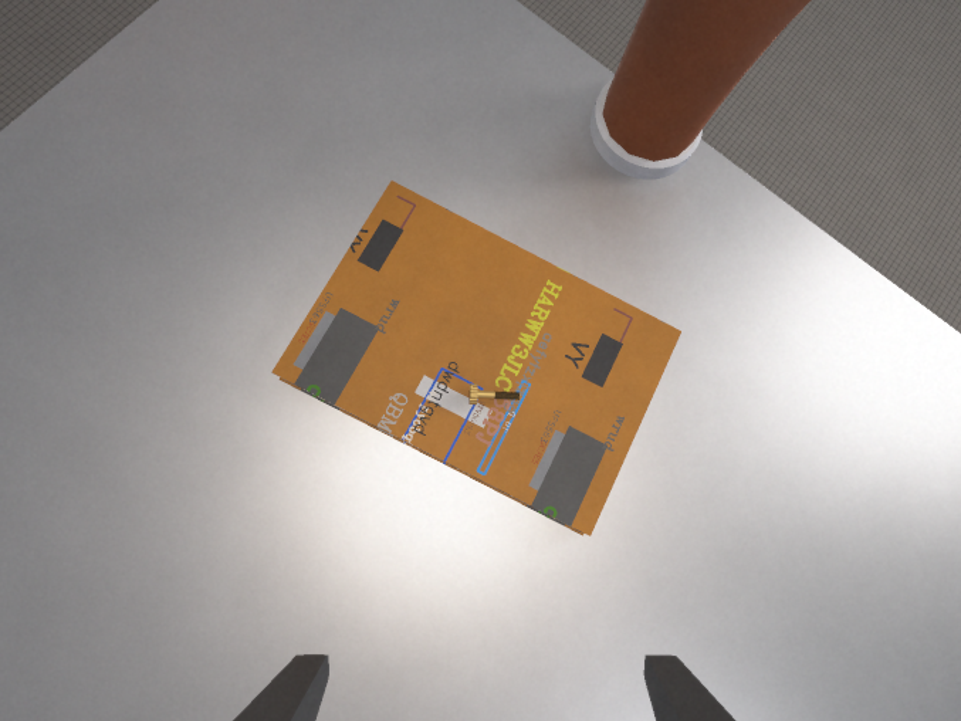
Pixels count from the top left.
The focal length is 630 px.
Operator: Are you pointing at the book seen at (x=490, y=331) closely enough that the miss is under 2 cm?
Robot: no
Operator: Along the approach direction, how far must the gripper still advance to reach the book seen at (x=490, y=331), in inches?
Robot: 12.5 in
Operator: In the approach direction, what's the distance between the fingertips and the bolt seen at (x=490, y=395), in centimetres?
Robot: 29.0 cm
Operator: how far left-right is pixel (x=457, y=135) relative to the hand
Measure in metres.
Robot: 0.026 m left
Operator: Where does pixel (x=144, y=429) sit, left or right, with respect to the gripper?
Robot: left
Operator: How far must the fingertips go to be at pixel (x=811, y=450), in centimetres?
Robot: 41.4 cm
